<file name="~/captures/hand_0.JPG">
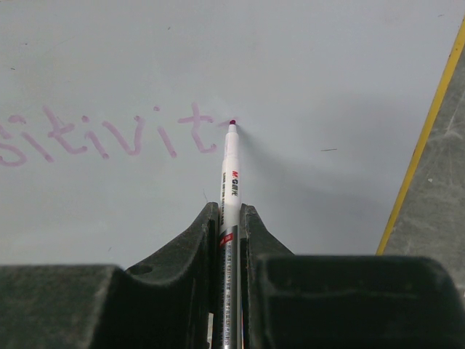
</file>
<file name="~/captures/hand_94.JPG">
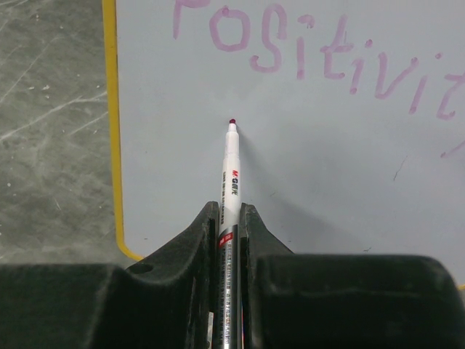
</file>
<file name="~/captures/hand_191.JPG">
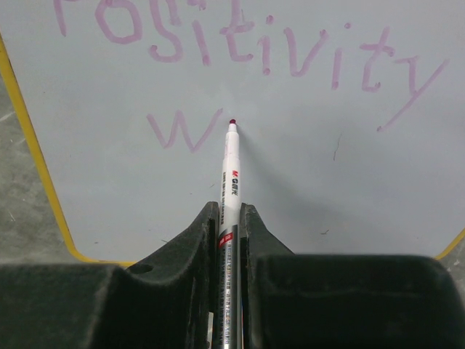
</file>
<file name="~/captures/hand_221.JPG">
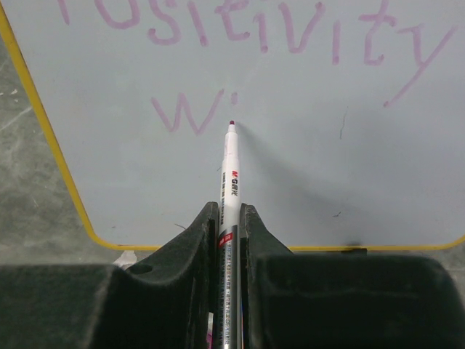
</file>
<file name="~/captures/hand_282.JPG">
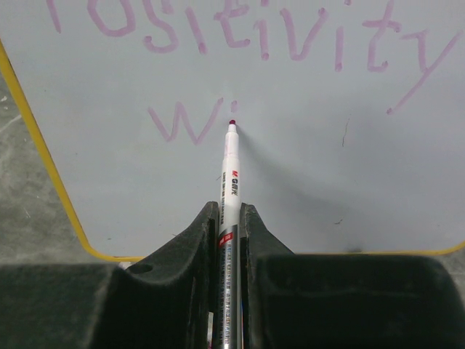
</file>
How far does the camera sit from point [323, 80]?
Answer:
0.170 metres
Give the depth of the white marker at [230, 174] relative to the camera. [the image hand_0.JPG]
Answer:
0.153 metres
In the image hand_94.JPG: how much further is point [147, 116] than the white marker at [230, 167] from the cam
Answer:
0.033 metres
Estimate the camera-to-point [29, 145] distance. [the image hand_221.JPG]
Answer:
0.327 metres
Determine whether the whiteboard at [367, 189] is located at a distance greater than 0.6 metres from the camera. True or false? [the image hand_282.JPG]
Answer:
false
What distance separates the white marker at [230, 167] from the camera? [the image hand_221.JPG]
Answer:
0.156 metres
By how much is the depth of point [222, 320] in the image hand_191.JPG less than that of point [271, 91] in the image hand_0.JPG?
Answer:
0.072 metres
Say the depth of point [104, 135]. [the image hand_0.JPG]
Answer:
0.184 metres
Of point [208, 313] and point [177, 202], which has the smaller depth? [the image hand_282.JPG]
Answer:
point [208, 313]
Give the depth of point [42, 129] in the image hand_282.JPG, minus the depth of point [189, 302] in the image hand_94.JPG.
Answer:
0.109 metres
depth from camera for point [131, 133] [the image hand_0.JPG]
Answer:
0.185 metres
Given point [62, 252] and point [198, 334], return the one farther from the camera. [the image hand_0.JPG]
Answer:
point [62, 252]
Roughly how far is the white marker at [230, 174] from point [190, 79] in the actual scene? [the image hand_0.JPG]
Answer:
0.056 metres
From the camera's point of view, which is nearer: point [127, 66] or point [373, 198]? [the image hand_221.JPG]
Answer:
point [127, 66]
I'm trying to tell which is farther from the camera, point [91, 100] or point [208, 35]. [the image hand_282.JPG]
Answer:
point [91, 100]
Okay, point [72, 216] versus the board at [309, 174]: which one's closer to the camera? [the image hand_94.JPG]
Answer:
the board at [309, 174]
